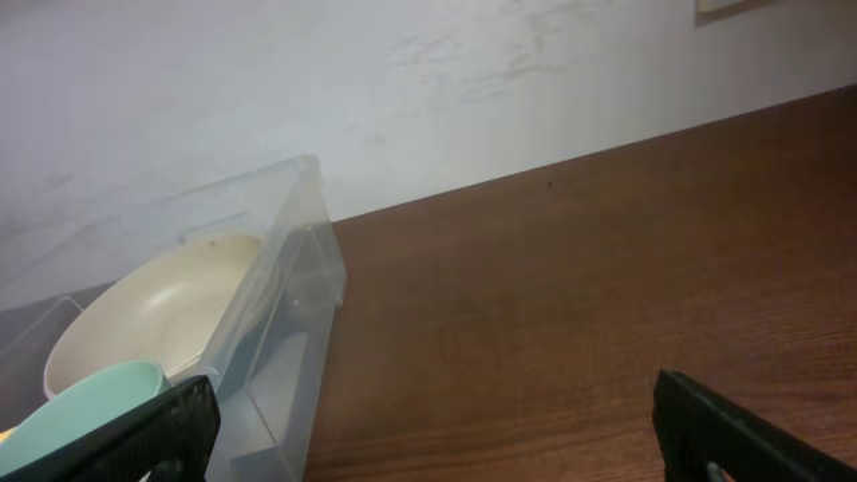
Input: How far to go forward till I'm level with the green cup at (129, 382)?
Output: Roughly 9.8 cm ahead of the tips.
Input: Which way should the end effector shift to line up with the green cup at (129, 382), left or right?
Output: Left, I think.
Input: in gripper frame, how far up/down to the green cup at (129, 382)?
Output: Go 8.8 cm down.
